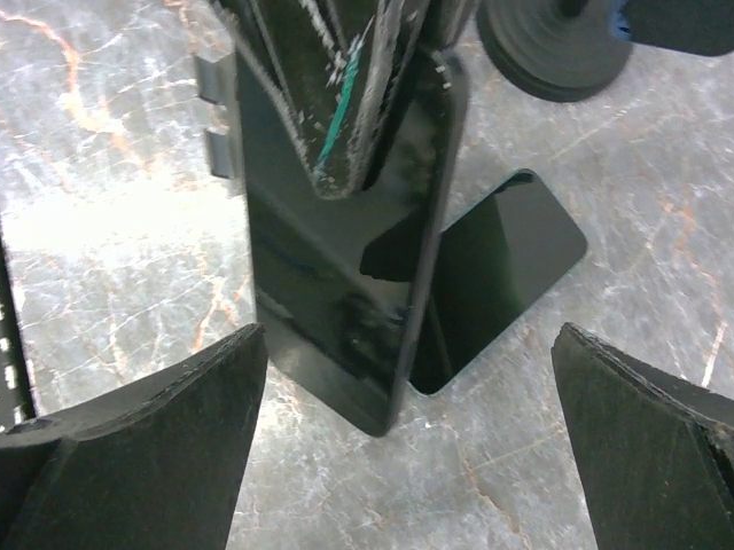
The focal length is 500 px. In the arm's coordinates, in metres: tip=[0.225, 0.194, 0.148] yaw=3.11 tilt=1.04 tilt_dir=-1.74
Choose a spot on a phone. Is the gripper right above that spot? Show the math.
Phone: at (337, 312)
Where the gripper would land: (409, 332)
Offset right in the picture ≈ -0.020 m
Offset up in the picture ≈ 0.007 m
Picture right, in the arm's axes = (cos(yaw), sin(yaw)) = (cos(3.11), sin(3.11)) = (-1.000, 0.032)
Picture up, in the arm's axes = (-sin(yaw), cos(yaw)) = (-0.032, -1.000)
Move = offset right * picture right + offset up * picture up = -0.020 * (-1.000, 0.032) + 0.007 * (-0.032, -1.000) = (0.020, -0.008) m
Target = tip + move = (0.225, 0.194) + (0.020, -0.008) = (0.245, 0.186) m
Distance to move = sqrt(0.020^2 + (-0.008)^2) = 0.022 m
Lined up (within 0.02 m)? 0.022 >= 0.02, so no
